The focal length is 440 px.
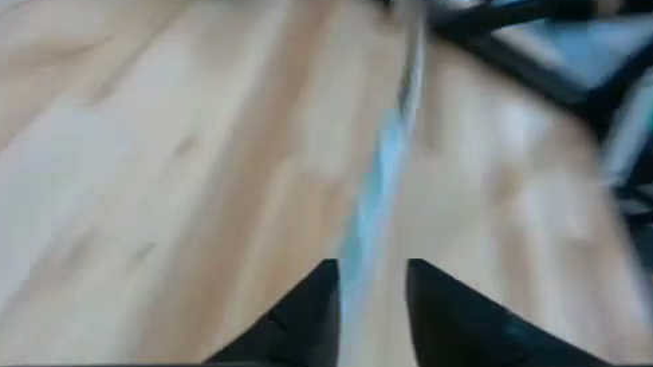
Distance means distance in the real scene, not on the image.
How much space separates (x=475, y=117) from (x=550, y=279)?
0.182 metres

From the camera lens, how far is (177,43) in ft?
1.038

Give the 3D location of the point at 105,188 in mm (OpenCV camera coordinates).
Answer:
(-114, 3, 225)

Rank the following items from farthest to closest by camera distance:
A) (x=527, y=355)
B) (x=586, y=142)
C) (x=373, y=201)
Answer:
(x=586, y=142) > (x=373, y=201) > (x=527, y=355)

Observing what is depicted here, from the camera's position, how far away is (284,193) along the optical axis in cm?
27.6

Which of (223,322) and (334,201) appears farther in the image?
(334,201)

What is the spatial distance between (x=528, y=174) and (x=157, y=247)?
358 millimetres

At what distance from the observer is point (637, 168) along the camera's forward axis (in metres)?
0.605

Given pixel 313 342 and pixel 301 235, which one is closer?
pixel 313 342

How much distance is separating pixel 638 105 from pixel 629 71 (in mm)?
45

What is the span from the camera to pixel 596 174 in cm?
50.0

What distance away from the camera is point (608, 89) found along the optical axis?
1.784 feet

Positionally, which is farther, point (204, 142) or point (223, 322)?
point (204, 142)

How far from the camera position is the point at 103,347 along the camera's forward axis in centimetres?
18.1

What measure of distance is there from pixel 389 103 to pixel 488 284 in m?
0.178

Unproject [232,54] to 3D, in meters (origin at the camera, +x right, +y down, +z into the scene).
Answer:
(-0.071, -0.098, 0.336)

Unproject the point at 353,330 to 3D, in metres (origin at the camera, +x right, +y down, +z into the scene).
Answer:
(0.015, 0.082, 0.238)

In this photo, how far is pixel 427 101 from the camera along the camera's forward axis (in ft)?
1.391

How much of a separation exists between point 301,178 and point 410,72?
21.1 cm

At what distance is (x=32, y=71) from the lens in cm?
24.8

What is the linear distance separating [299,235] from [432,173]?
14.7 cm

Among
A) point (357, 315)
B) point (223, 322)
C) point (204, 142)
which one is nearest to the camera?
point (223, 322)

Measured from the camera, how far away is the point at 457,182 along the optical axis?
14.44 inches
